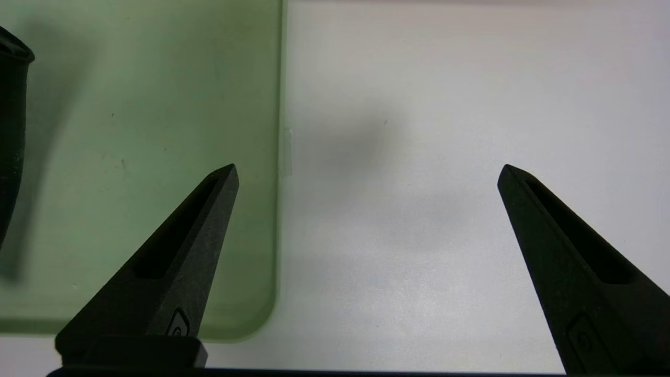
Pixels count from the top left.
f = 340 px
Compared with the spot at column 152, row 43, is the spot at column 545, row 273 closer to the camera? (Y/N)

Y

How far back from the lens is the spot at column 372, row 236?

9.1 inches

Camera distance of the spot at column 529, row 120?

9.0 inches

Let me know the depth of the spot at column 468, row 238.

9.2 inches

What's the camera depth reading for the spot at column 453, row 29?

8.9 inches

Checking: how far is the spot at column 531, row 86 from my camera right now?

9.0 inches

